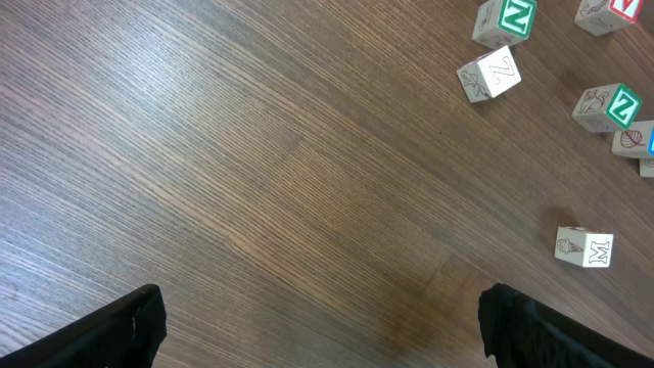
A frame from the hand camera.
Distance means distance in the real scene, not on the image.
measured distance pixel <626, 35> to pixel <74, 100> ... 46.8 cm
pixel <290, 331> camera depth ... 26.6 cm
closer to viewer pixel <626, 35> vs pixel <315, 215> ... pixel <315, 215>
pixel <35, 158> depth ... 21.9 cm
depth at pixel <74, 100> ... 22.1 cm
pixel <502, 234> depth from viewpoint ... 29.9 cm
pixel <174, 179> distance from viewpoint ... 23.8 cm
